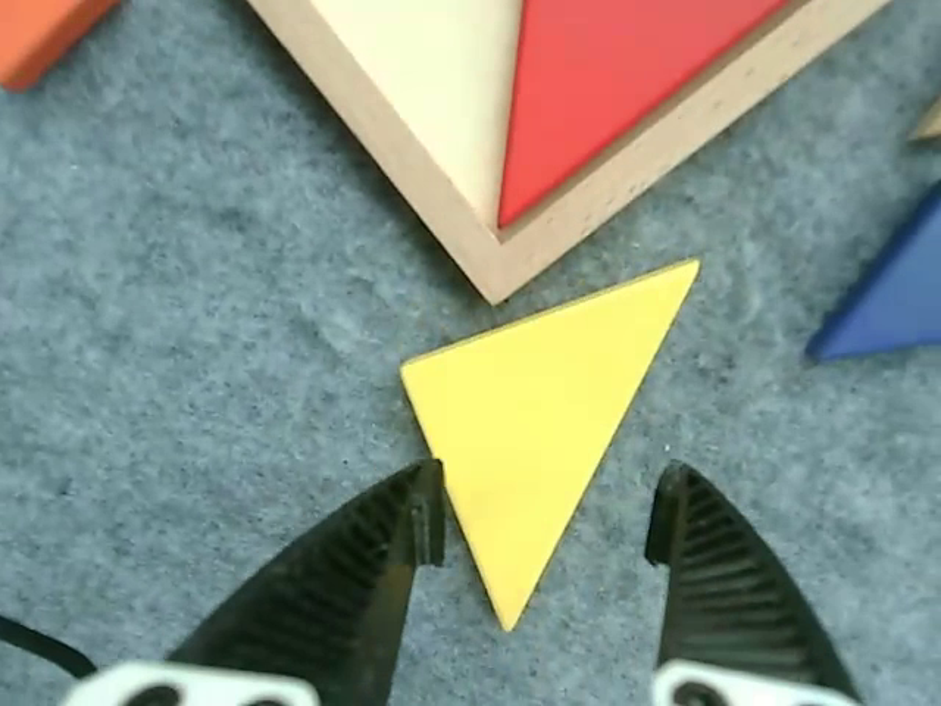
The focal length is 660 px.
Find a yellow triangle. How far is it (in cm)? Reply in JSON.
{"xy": [521, 405], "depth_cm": 14.6}
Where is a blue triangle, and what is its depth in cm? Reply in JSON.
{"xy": [890, 312], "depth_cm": 13.8}
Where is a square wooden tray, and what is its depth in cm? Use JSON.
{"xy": [416, 72], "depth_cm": 14.0}
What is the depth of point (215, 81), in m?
0.14
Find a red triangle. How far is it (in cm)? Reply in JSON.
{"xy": [599, 62], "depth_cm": 13.1}
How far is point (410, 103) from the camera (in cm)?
14.1
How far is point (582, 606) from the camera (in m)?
0.16
